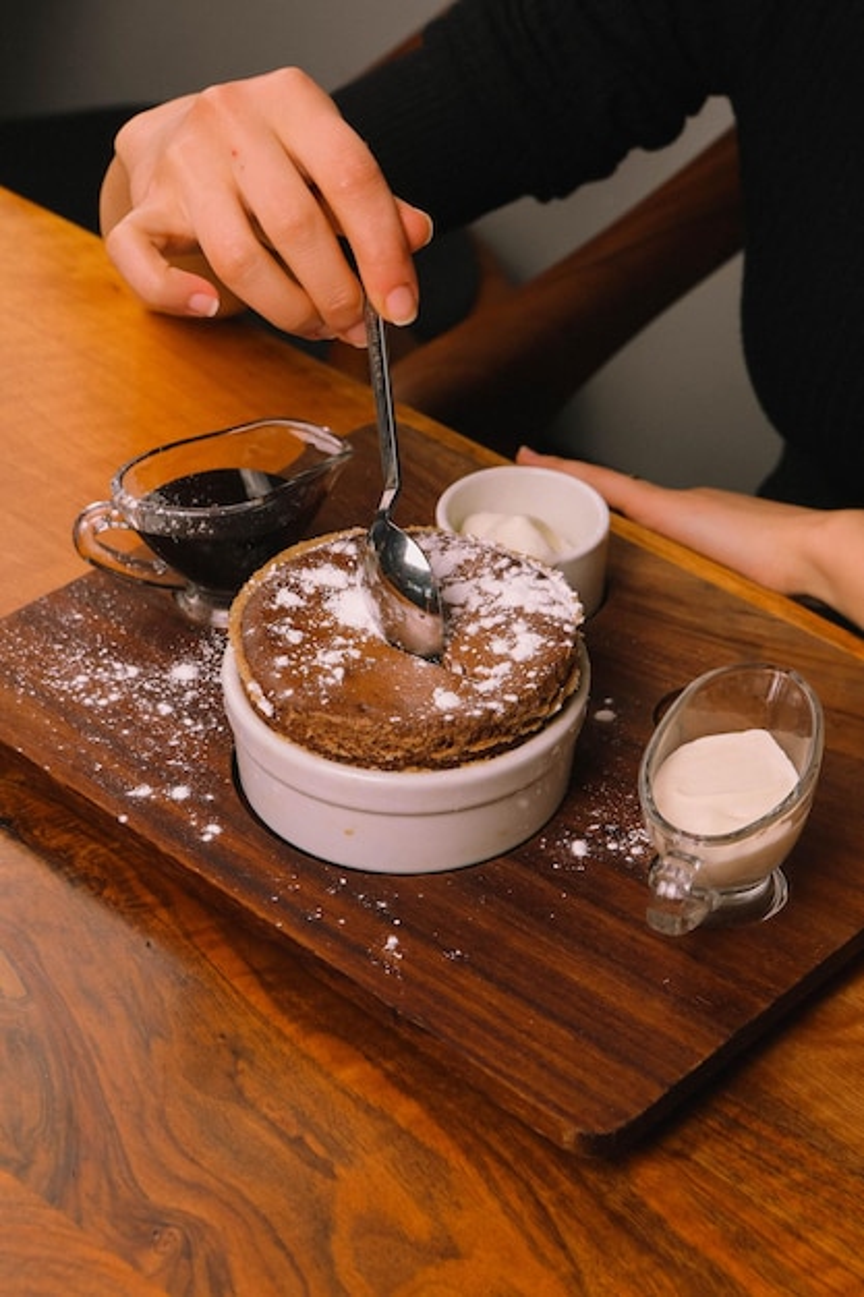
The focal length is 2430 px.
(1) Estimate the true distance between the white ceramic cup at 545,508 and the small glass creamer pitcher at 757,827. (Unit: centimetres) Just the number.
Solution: 22.0
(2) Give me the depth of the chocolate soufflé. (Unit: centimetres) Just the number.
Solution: 66.8
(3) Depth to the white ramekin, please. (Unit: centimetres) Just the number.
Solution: 66.2
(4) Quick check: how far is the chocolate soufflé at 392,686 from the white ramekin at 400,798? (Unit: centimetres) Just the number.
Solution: 3.1
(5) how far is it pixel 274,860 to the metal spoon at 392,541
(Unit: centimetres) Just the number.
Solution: 10.1
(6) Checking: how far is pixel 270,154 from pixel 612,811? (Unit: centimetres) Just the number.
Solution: 26.8
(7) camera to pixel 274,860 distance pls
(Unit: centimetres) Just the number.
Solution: 68.8
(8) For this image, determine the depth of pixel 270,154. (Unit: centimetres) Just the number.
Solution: 82.6
